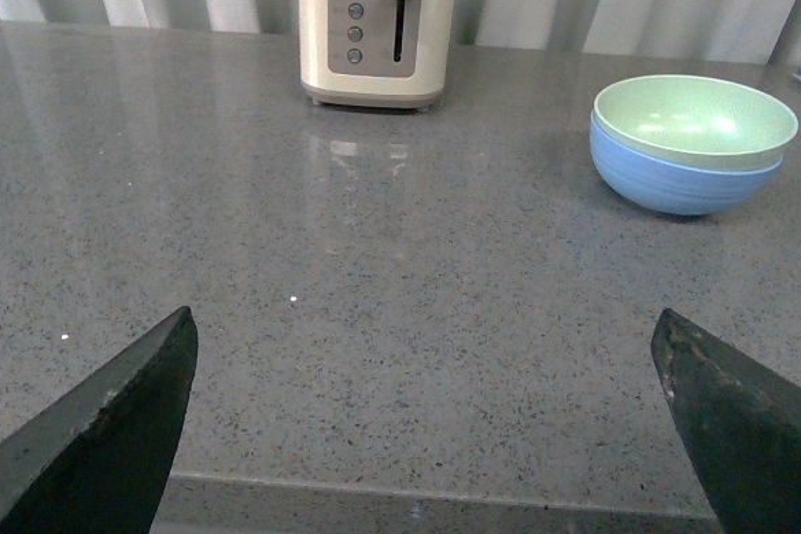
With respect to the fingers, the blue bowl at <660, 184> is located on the right.
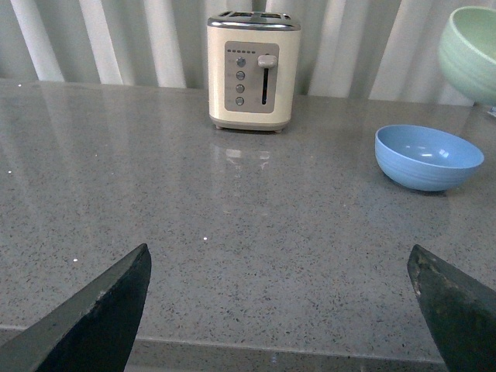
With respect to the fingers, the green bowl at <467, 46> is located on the right.
